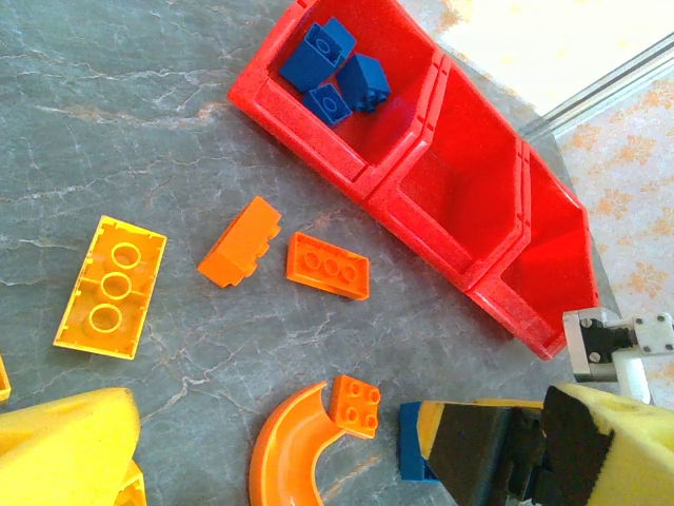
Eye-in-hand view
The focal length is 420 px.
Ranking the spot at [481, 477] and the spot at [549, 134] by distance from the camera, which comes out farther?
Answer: spot at [549, 134]
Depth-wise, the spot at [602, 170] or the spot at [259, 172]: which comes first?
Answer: spot at [259, 172]
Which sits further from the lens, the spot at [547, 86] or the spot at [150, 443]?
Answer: spot at [547, 86]
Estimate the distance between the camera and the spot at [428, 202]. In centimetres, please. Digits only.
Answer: 41.2
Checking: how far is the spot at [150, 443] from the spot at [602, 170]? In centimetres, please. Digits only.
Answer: 81.4
